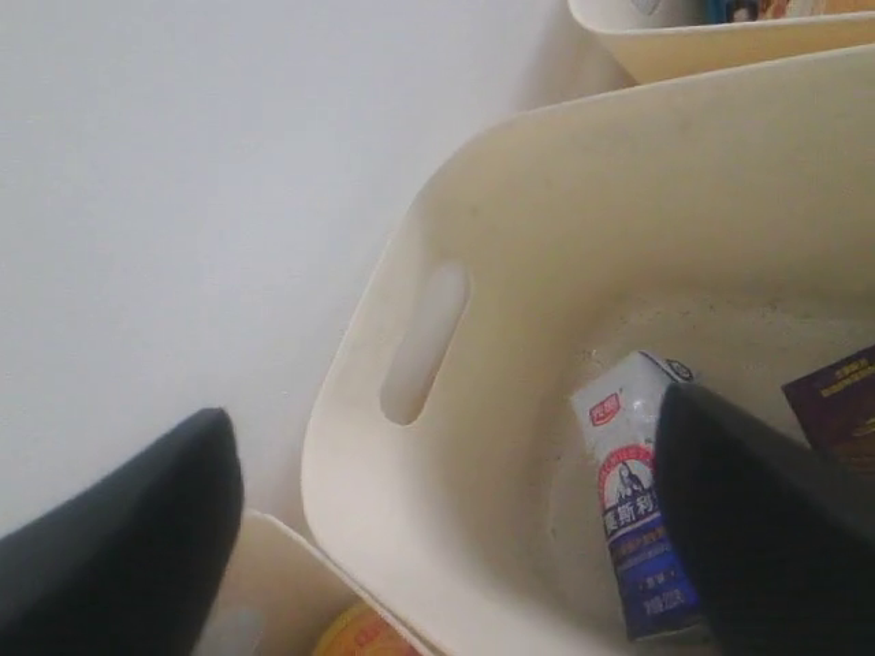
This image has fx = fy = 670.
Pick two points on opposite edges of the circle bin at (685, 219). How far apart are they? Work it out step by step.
Physical span ≈ 20.9 cm
Edges: (387, 605), (805, 56)
Apparent span = √((805 − 387)² + (605 − 56)²) = 690 px
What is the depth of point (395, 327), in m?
0.30
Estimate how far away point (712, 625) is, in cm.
8.6
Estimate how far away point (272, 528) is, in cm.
26.9
